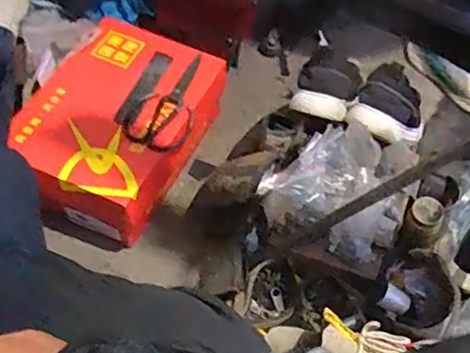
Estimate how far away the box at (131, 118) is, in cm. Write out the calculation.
Edge pixels: (168, 38), (55, 212)
True span ~ 31.0 cm
Span in the image = sqrt((168 - 55)**2 + (212 - 38)**2) = 207 px
Focal length ~ 580 px
Distance = focal length * true span / span in the image = 580 * 31.0 / 207 = 86.9 cm
